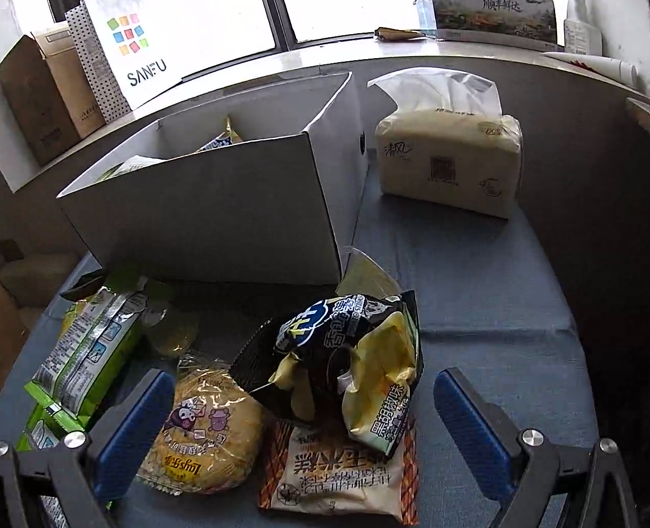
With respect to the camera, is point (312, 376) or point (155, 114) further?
point (155, 114)

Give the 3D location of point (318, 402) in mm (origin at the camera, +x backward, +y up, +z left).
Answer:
(-142, -67, 3)

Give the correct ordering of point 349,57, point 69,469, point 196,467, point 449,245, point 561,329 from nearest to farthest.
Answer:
1. point 69,469
2. point 196,467
3. point 561,329
4. point 449,245
5. point 349,57

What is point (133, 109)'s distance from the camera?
0.65 metres

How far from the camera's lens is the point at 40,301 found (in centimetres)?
74.6

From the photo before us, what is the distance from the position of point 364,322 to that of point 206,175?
0.442 ft

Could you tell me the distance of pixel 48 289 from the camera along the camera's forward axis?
683 mm

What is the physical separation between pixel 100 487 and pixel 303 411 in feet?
0.34

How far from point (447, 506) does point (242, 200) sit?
216 millimetres

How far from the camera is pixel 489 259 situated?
0.746 feet

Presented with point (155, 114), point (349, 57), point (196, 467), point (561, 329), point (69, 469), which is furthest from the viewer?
point (155, 114)

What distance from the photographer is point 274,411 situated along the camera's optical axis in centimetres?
13.6

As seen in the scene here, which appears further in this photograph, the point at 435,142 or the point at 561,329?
the point at 435,142

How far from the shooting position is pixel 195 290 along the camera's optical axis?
26.4 cm

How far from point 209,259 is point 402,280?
0.508 ft

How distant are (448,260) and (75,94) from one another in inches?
36.58

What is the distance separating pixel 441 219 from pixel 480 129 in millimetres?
91

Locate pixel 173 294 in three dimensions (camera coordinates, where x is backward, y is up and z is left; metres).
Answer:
(-0.266, -0.027, 0.139)

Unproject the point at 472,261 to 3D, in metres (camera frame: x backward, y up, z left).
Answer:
(-0.230, 0.003, -0.117)

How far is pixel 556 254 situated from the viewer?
0.45 meters

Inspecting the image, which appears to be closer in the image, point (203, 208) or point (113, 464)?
point (113, 464)

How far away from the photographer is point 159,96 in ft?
2.17

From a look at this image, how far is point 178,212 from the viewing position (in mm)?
215
